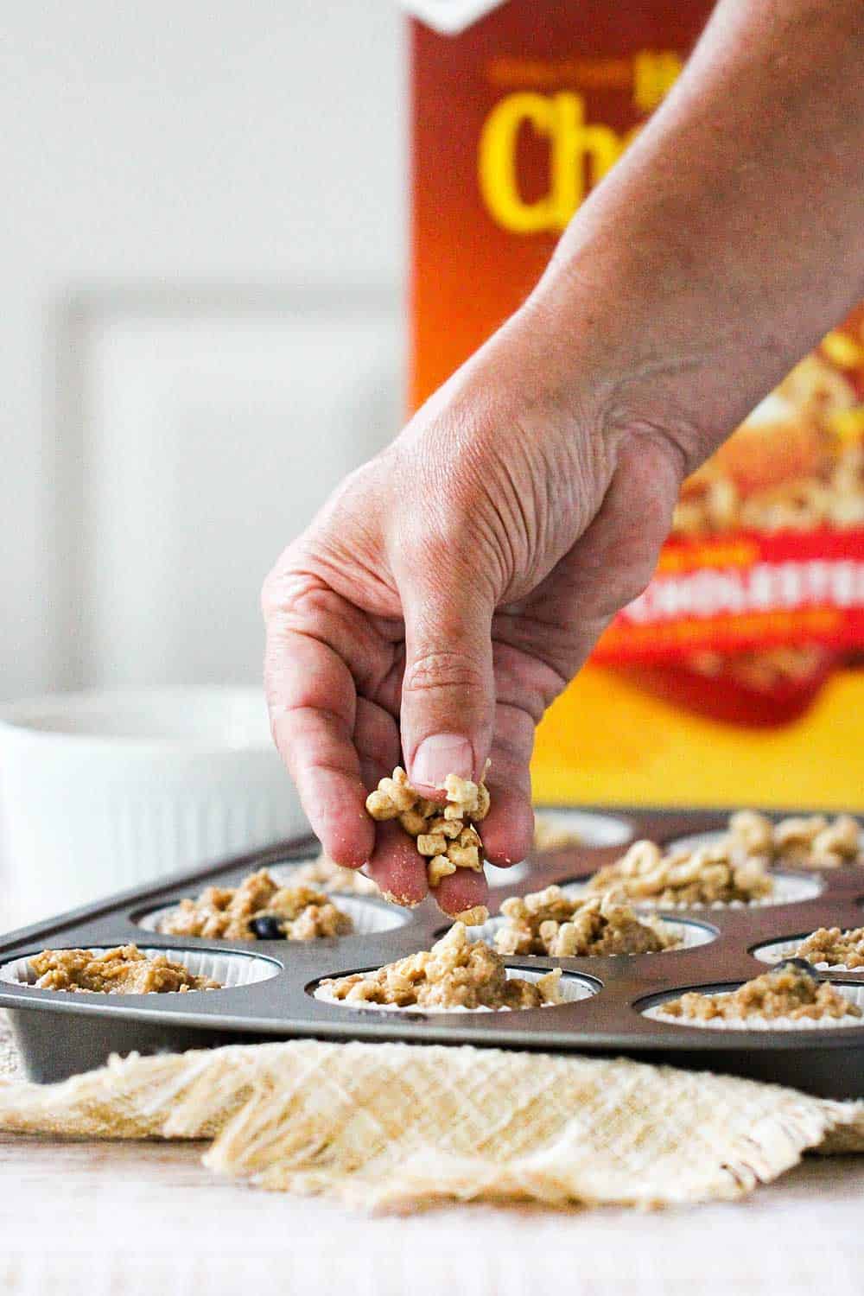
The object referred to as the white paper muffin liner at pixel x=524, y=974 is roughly 7.0cm long.
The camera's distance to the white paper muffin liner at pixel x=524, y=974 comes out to 61.3cm.
